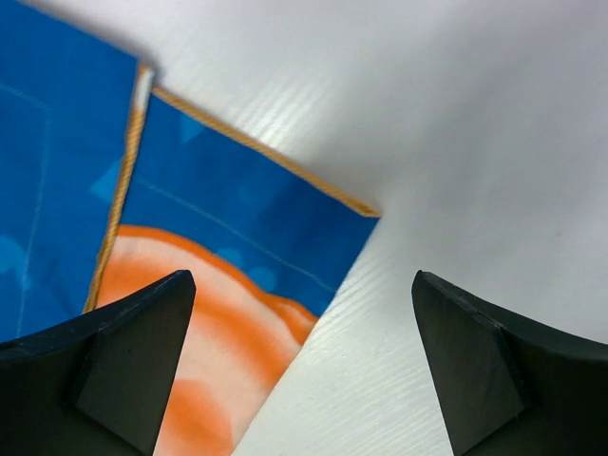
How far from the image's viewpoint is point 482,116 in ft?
0.526

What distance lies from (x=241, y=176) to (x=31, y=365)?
0.132 meters

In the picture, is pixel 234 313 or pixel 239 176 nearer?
pixel 239 176

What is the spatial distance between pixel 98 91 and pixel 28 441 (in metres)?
0.167

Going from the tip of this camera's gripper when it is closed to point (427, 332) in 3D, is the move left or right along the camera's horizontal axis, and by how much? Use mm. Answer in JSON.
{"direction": "right", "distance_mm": 45}

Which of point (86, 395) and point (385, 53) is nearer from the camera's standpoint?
point (86, 395)

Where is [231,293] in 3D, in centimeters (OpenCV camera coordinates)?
(-3.8, 3.6, 20.4)

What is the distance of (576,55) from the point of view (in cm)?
14.9

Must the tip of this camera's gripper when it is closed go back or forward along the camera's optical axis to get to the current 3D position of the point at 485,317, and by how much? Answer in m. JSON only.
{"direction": "back", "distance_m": 0.056}

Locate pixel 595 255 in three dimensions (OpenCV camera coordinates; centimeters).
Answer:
(13.5, 1.3, 16.9)

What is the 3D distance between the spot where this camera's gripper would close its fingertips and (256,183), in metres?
0.059

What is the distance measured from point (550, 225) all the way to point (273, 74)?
14.4cm

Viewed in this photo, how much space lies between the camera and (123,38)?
17.6cm

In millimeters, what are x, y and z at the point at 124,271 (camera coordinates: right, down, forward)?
(-100, 25, 211)

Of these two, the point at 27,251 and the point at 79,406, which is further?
the point at 27,251

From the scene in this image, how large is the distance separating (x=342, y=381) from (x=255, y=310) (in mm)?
65

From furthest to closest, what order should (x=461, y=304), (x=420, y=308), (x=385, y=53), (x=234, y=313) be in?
1. (x=234, y=313)
2. (x=385, y=53)
3. (x=420, y=308)
4. (x=461, y=304)

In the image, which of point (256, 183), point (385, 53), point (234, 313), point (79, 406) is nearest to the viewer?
point (79, 406)

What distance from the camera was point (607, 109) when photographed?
15.2 cm

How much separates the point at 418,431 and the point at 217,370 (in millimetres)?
122

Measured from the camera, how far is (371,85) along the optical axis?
0.164 m

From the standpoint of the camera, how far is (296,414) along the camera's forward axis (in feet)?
0.736

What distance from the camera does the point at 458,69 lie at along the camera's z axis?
0.514ft

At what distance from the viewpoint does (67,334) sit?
0.273 feet

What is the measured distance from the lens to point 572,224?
167 millimetres

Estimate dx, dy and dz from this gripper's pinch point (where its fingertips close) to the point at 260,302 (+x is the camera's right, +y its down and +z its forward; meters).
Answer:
(-0.022, 0.020, 0.054)

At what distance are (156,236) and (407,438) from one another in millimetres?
184
